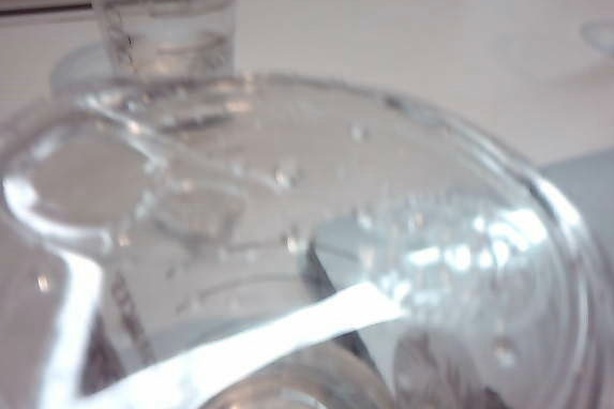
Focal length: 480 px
Figure out if the end effector must move up or down in its own image frame to point at the cup located at (165, 8).
up
Along the line the hand is pointing, how far ahead of the fingertips does the cup located at (165, 8) lie?
200 mm
Is the cup located at (165, 8) on the gripper's right or left side?
left
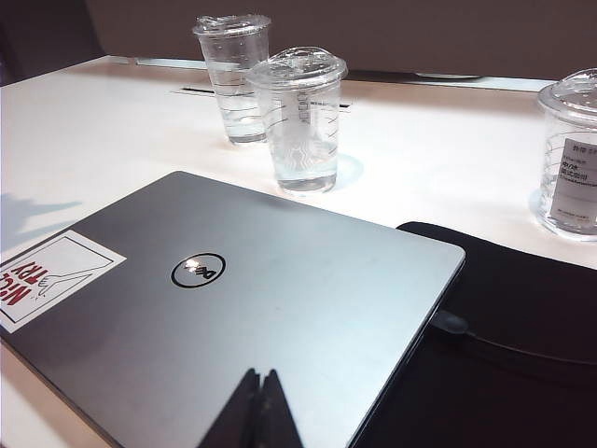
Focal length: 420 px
Along the line the hand is pointing, how far ahead of the fingertips does the labelled cup located at (566, 210) lie?
228 mm
Is the labelled cup located at (566, 210) on the gripper's right or left side?
right
